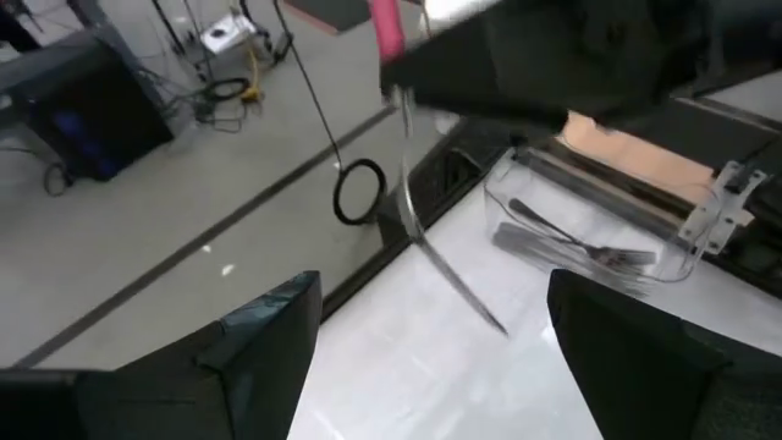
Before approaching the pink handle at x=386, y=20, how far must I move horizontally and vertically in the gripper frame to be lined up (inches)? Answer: 0.5 in to the left, 3.1 in up
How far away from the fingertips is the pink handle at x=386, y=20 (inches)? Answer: 4.5 in
